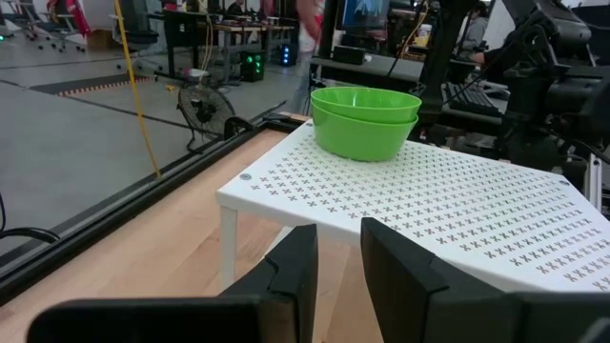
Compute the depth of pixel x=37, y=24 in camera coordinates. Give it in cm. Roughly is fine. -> about 414 cm
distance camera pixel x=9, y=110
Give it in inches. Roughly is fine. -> about 104 in
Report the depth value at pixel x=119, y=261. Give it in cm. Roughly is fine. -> about 37 cm
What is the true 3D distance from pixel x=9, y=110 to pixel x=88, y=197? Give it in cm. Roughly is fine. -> about 175 cm
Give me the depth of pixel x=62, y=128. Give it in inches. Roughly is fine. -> about 97 in
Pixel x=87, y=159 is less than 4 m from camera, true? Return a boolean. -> true
